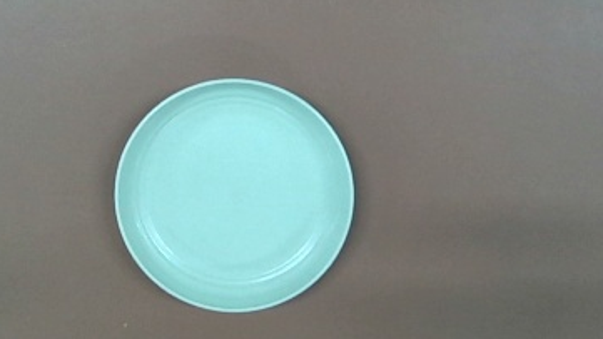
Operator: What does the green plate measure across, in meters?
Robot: 0.201 meters
